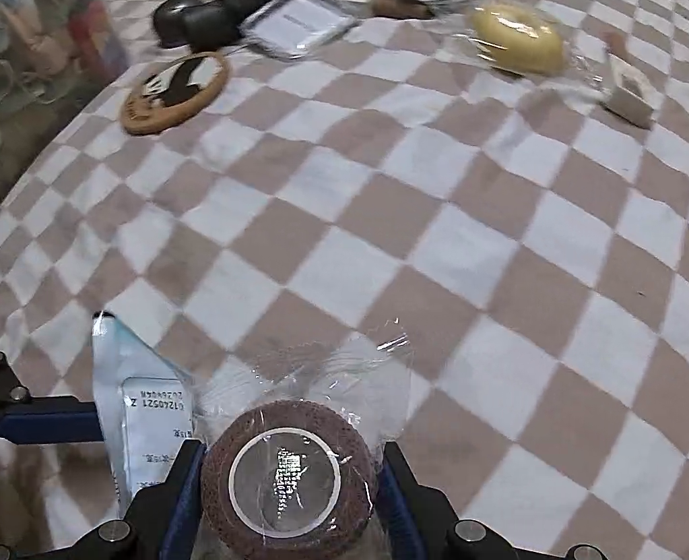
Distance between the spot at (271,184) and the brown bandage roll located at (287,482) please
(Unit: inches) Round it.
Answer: 6 in.
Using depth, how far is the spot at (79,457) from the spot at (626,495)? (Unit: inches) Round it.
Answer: 10 in.
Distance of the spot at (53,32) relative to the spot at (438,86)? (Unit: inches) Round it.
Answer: 12 in.
